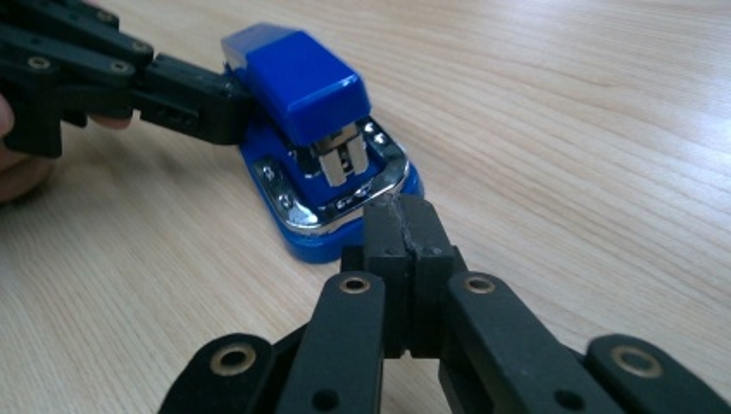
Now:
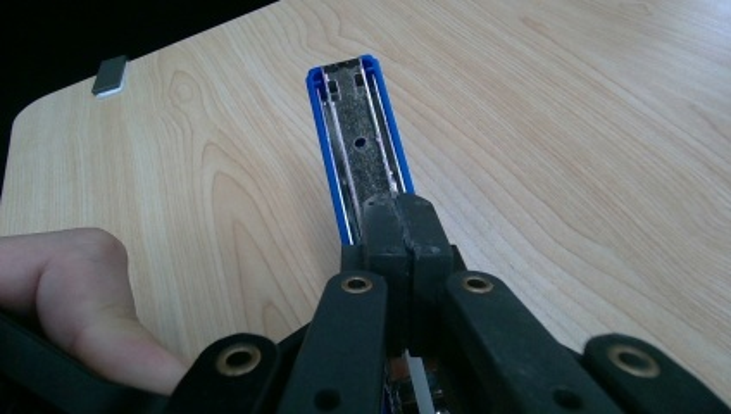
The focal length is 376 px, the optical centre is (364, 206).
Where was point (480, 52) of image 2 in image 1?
out of view
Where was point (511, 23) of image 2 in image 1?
out of view
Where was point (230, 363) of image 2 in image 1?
on the gripper
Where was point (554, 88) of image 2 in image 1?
out of view
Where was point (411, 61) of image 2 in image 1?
out of view
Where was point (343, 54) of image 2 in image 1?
out of view
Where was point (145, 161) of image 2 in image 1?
hidden
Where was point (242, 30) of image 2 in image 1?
out of view
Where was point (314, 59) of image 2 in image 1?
out of view
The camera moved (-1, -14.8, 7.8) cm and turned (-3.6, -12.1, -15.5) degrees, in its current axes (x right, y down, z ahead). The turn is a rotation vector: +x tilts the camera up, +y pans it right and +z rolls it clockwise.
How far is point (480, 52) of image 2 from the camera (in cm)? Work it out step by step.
Same point in image 1: out of view, so can't triangulate
Depth ≈ 23.8 cm
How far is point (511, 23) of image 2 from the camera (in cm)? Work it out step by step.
Same point in image 1: out of view, so can't triangulate
Depth ≈ 25.2 cm
